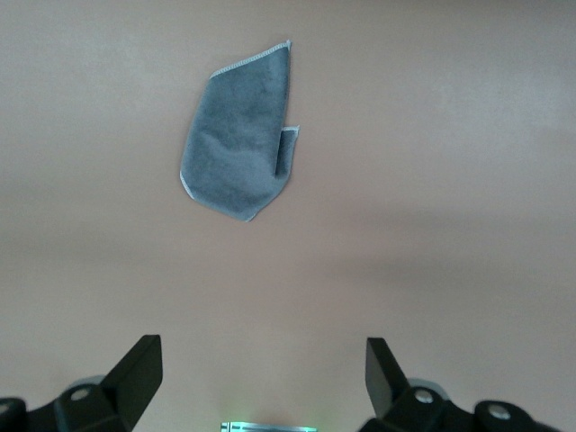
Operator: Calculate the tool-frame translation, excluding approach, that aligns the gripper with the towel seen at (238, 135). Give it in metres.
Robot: The gripper should go 0.068 m to the left and 0.143 m up.
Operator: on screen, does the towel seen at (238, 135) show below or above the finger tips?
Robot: The towel seen at (238, 135) appears above the finger tips in the image.
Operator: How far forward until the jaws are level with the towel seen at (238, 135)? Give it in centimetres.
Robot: It's 40.8 cm.
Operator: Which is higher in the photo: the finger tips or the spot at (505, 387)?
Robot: In the photo, the finger tips appear higher than the spot at (505, 387).
